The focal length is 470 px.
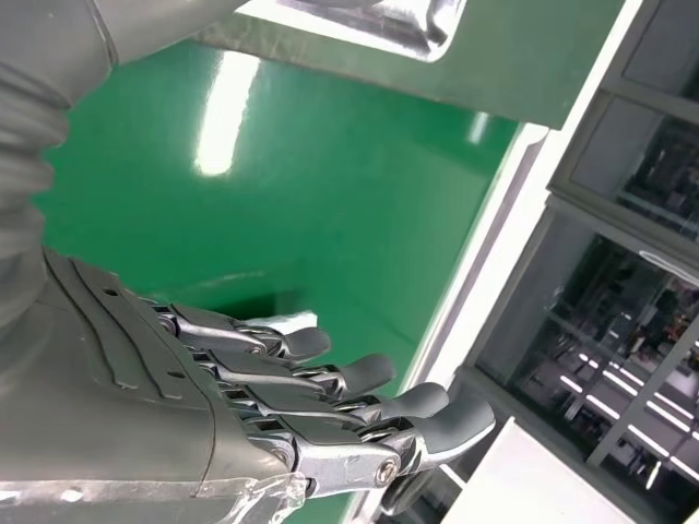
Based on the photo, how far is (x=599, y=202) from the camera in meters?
2.658

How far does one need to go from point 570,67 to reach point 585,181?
7.798 feet

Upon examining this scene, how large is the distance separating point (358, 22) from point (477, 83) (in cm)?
29.9

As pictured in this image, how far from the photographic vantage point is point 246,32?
0.309 metres

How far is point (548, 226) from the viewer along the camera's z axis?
2.874 metres

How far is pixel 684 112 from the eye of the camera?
2.351m

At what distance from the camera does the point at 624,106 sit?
100.73 inches

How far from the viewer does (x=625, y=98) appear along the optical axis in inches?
99.30

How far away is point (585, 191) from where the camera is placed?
2.701 metres

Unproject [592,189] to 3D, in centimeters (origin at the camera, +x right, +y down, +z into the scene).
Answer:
(143.7, -43.0, 270.9)

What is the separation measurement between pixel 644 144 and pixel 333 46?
275.7 cm

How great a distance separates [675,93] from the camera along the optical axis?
2400 mm

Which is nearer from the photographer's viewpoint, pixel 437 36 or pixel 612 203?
pixel 437 36

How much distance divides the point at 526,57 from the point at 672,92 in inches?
98.19

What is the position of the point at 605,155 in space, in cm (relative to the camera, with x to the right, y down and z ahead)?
(148.3, -61.7, 264.8)

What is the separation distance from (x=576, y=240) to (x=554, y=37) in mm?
2515

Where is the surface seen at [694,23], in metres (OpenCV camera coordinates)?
(1.773, -1.230, 2.329)

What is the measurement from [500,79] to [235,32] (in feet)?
1.144

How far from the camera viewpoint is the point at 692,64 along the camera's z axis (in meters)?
2.353
